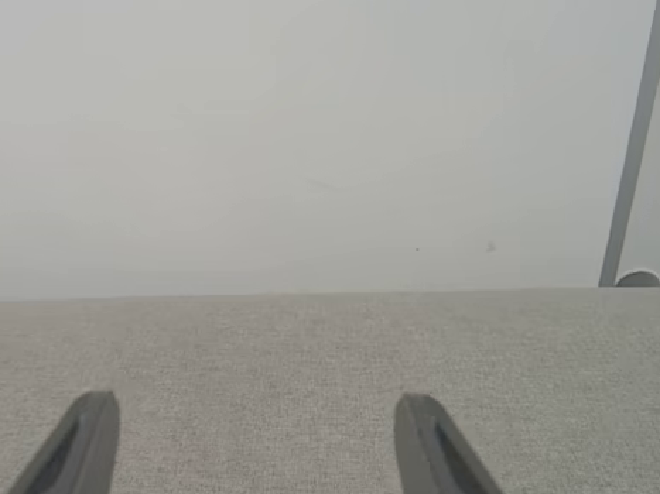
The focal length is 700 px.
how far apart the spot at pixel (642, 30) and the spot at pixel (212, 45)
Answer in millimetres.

About 327 millimetres

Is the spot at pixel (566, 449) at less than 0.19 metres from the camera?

No

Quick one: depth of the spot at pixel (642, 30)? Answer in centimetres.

About 56.8 centimetres

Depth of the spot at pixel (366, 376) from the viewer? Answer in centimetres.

About 36.9 centimetres

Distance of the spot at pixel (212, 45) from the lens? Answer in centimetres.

About 56.2 centimetres

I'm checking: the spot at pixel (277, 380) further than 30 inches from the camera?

No

